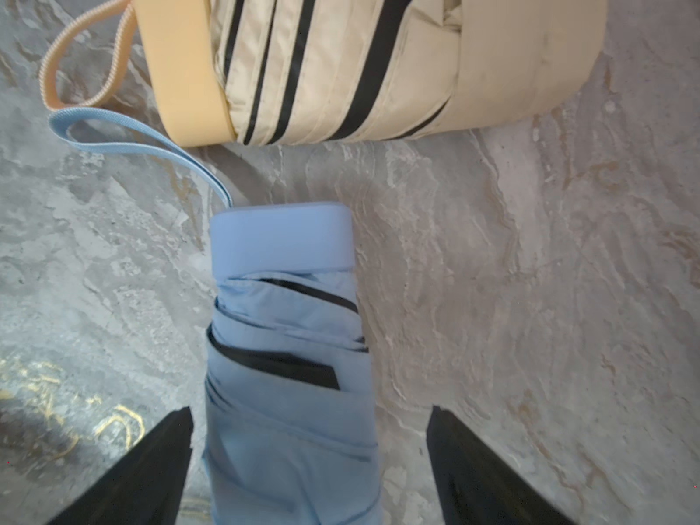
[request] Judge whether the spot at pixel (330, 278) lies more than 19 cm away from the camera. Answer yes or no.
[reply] no
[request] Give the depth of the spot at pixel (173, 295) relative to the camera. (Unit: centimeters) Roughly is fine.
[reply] about 12 cm
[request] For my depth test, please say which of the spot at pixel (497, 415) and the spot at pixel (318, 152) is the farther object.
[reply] the spot at pixel (497, 415)
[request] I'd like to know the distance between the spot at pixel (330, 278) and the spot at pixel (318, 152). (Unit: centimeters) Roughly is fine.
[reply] about 6 cm
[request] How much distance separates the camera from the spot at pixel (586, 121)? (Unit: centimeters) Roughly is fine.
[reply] about 16 cm
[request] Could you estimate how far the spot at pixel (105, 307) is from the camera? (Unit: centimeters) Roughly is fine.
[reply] about 11 cm
